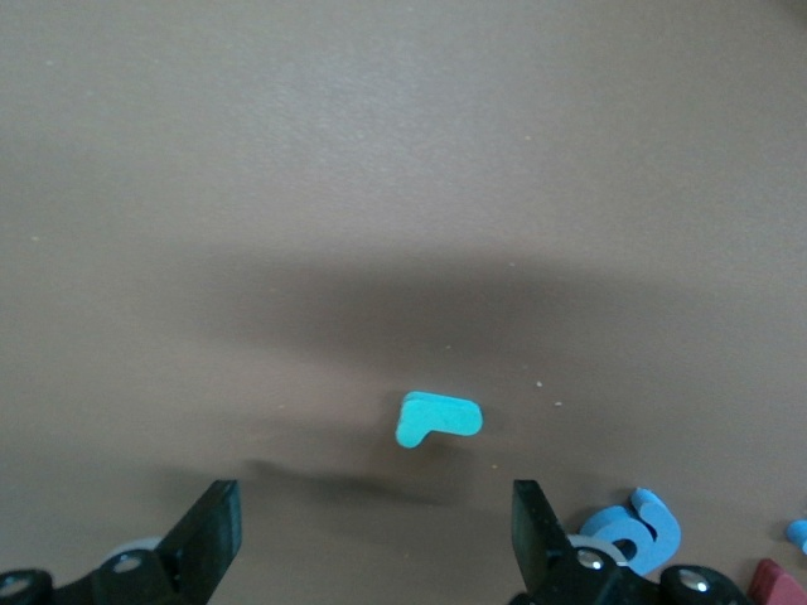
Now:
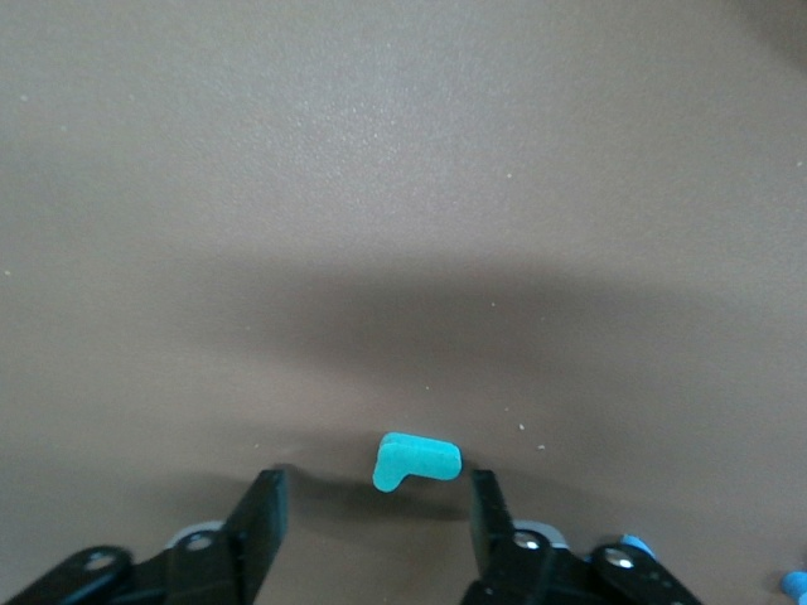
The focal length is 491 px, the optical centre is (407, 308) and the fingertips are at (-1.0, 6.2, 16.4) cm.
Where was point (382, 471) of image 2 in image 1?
[405, 428]
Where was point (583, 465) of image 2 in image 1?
[598, 424]
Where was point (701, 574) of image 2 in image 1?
[711, 525]
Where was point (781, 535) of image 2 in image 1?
[783, 486]
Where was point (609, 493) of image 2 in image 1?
[623, 449]
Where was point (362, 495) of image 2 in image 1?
[386, 451]
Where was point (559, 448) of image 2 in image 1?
[575, 406]
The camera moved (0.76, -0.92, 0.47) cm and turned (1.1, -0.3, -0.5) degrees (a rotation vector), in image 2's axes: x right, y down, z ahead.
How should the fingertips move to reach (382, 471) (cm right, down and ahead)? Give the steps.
Same point in image 1: (405, 428)
Lens distortion: small
Without the rotation = (405, 428) rotated by (-1.1, 0.3, 0.5) degrees = (406, 438)
Shift in y = 438 − 471 = -33 px
Pixels from centre = 438 − 308 = 130 px
Depth = (focal length × move down − pixels from centre × move ahead) ÷ shift = (491 × (-0.92) − 130 × 0.47) ÷ (-33) = (-451.72 − 61.1) ÷ (-33) = -512.82 ÷ (-33) = 15.5 cm
Right of the camera = (x − centre x) × depth ÷ focal length = (382 − 407) × 15.5 ÷ 491 = -0.8 cm
Down from the camera = (y − centre y) × depth ÷ focal length = (471 − 308) × 15.5 ÷ 491 = 5.1 cm
Offset = (right, down, depth) − fingertips = (-0.8, 5.1, 15.5) − (-1.0, 6.2, 16.4) = (0.2, -1.1, -0.9) cm
Between the fingers? maybe
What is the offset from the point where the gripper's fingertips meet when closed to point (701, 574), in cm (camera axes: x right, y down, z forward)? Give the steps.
Same point in image 1: (711, 525)
Lens distortion: small
Without the rotation = (711, 525) rotated by (-1.1, 0.3, 0.5) degrees = (715, 540)
Shift in y = 540 − 574 = -34 px
Pixels from centre = 540 − 308 = 232 px
Depth = (focal length × move down − pixels from centre × move ahead) ÷ shift = (491 × (-0.92) − 232 × 0.47) ÷ (-34) = (-451.72 − 109.04) ÷ (-34) = -560.76 ÷ (-34) = 16.5 cm
Right of the camera ≈ 10.0 cm
Down from the camera ≈ 9.1 cm
Offset = (right, down, depth) − fingertips = (10.0, 9.1, 16.5) − (-1.0, 6.2, 16.4) = (11.0, 2.9, 0.1) cm
Between the fingers? no
